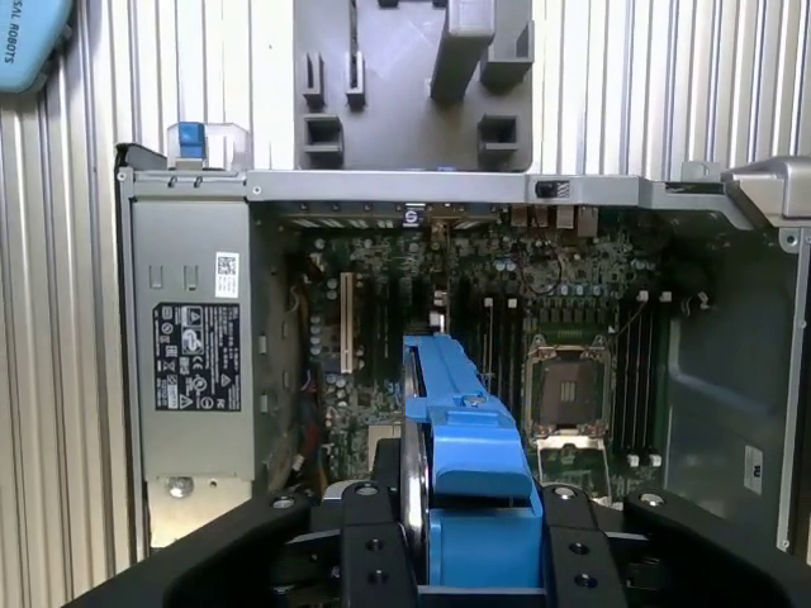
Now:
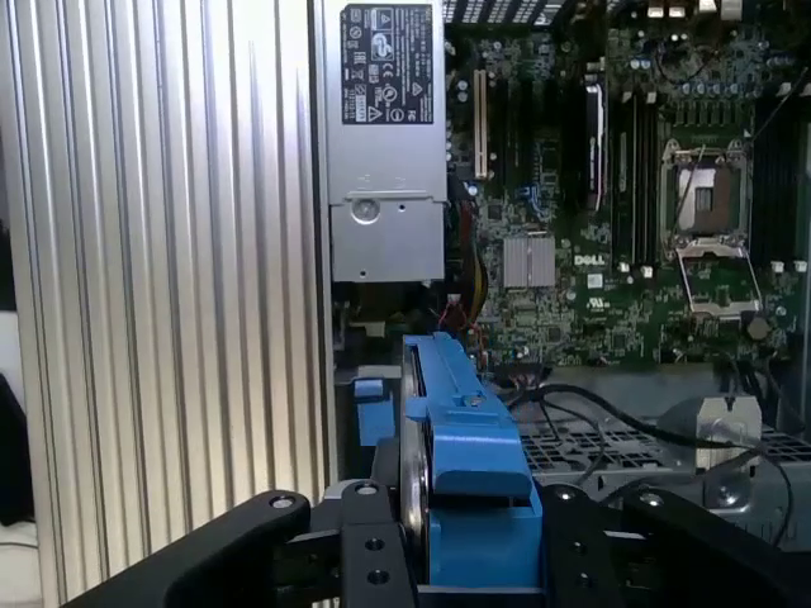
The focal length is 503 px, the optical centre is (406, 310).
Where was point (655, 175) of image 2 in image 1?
[521, 368]
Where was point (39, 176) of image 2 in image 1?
out of view
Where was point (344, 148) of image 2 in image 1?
[157, 432]
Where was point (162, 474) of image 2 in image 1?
out of view
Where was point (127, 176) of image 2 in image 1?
[16, 348]
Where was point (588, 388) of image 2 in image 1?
hidden
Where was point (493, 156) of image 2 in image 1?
[360, 352]
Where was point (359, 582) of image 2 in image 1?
on the gripper
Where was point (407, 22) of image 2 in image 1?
[216, 319]
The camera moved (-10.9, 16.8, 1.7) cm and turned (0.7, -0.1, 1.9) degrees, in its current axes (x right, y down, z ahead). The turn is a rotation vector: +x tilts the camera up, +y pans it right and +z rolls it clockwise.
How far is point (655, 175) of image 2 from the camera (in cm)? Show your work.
Same point in image 1: (521, 368)
Lens distortion: small
With the camera's turn undone = (521, 368) rotated by (-0.7, 0.1, -1.9) degrees = (524, 370)
Parallax in y = 370 - 175 = 195 px
Pixels from centre = 370 - 310 = 60 px
Depth = (focal length * move down - pixels from centre * move ahead) / parallax = (503 * 16.8 - 60 * 1.7) / 195 = (8450.4 - 102) / 195 = 8348.4 / 195 = 42.8 cm
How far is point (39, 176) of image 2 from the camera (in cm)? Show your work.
Same point in image 1: out of view, so can't triangulate
Estimated depth: about 43.1 cm
